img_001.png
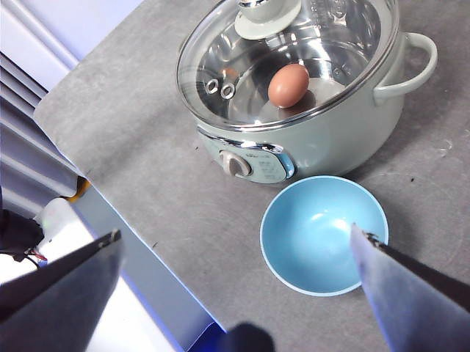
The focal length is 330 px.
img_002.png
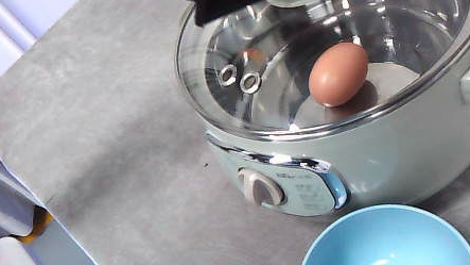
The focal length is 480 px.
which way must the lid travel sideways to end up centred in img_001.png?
left

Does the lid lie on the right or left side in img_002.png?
right

